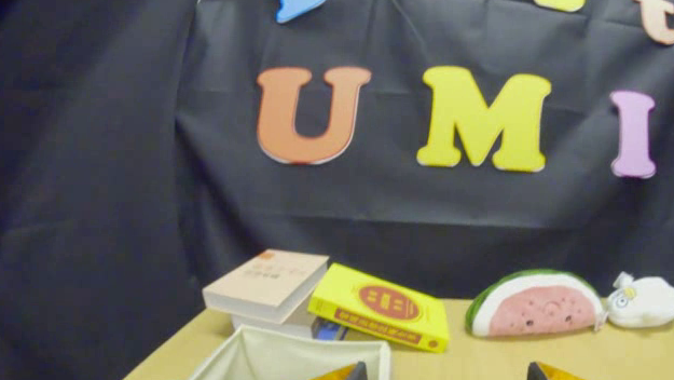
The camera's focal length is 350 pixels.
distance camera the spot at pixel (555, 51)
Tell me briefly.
Approximately 813 millimeters.
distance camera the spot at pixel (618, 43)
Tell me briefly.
Approximately 749 millimeters.
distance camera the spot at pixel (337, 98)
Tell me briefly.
Approximately 977 millimeters.
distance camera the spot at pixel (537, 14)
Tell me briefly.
Approximately 819 millimeters.
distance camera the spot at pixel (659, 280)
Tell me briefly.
Approximately 479 millimeters.
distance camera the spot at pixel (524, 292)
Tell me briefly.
Approximately 564 millimeters.
